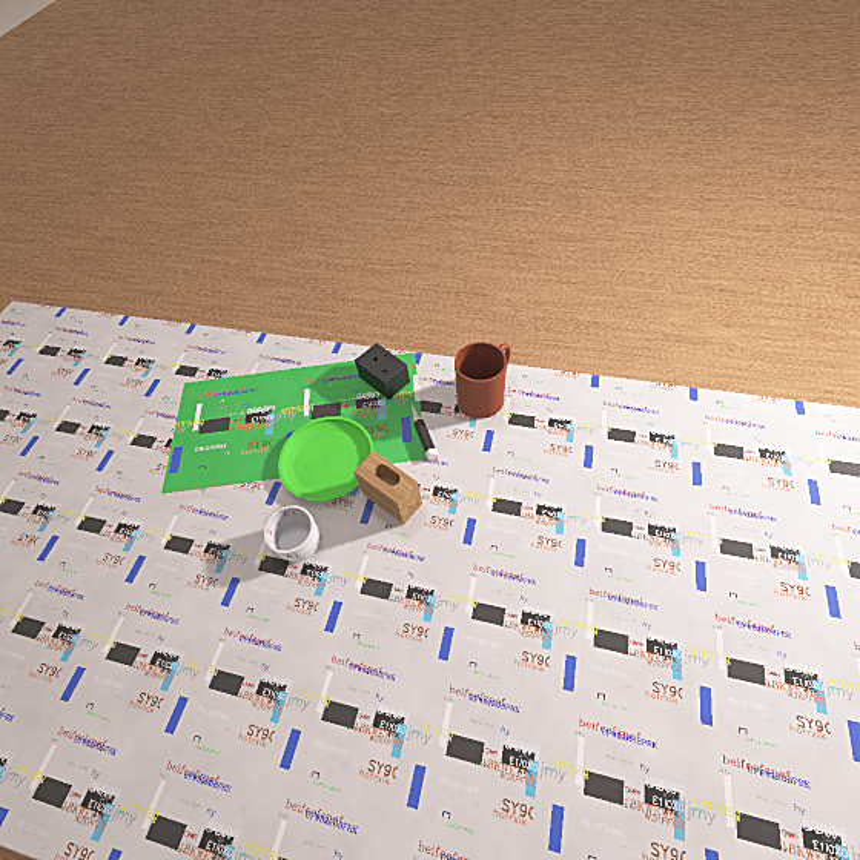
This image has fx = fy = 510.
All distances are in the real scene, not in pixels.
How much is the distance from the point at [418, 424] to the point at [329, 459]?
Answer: 152 millimetres.
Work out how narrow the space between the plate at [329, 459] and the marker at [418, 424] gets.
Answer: 72 millimetres.
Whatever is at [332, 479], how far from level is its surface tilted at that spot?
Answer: 0 deg.
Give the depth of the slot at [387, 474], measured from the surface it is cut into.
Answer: 26 millimetres.
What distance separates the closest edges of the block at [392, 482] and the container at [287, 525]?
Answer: 80 millimetres.
